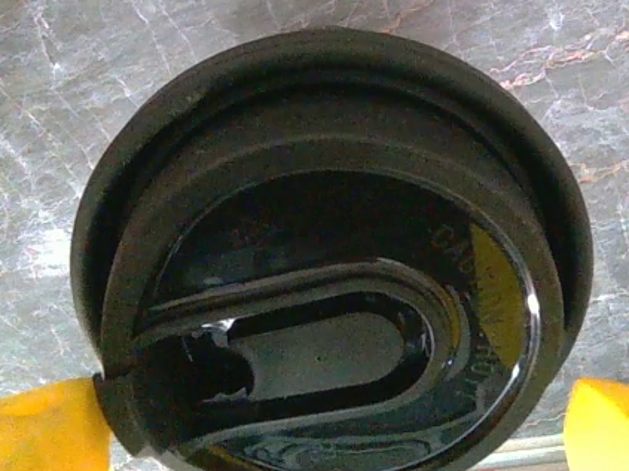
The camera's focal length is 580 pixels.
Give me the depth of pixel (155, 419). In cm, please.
The depth is 9.5 cm.
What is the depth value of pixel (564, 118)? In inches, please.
Maybe 7.8 in.
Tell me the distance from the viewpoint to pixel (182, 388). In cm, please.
Depth: 9.6 cm.
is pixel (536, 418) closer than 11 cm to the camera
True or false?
False.
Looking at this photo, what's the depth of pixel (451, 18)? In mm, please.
Looks like 182 mm.
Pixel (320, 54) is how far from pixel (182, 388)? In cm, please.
5.7 cm
